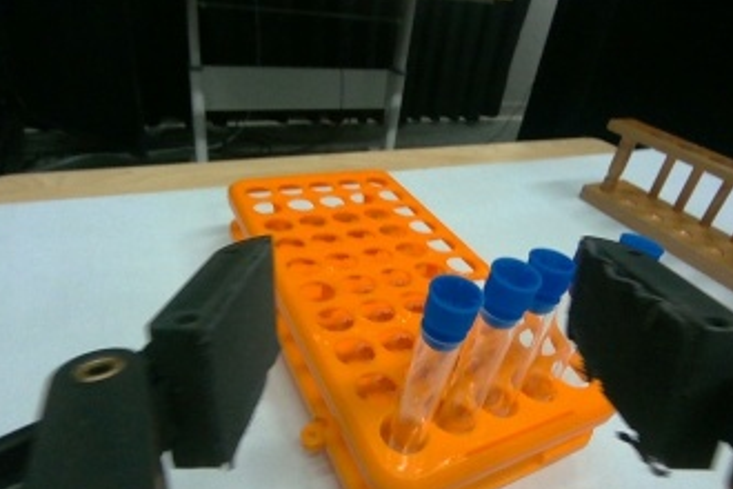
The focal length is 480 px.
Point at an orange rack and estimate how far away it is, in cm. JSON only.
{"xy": [365, 245], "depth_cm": 29.0}
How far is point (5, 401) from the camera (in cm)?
22.5
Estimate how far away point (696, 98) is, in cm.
109.0
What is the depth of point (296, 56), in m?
2.01
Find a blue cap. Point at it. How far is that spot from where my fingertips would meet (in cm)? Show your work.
Where the fingertips would meet: at (420, 285), depth ≈ 11.4 cm
Blue cap: at (547, 261), depth ≈ 16.7 cm
Ahead = object depth − fingertip depth = 16.7 − 11.4 = 5.3 cm
Right of the fingertips ≈ 4.8 cm
Down from the fingertips ≈ -0.5 cm
Distance = √(ahead² + right² + down²) = √(5.3² + 4.8² + (-0.5)²) = 7.2 cm
